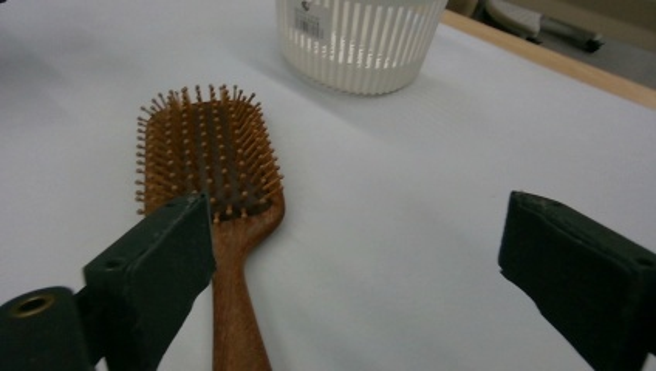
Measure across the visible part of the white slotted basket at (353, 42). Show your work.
True size: about 13.1 cm
Edges: (282, 47), (427, 47)
Size in the image = 427 - 282 = 145 px
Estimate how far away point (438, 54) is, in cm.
37.1
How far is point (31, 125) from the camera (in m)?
0.250
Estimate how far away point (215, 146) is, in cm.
23.2
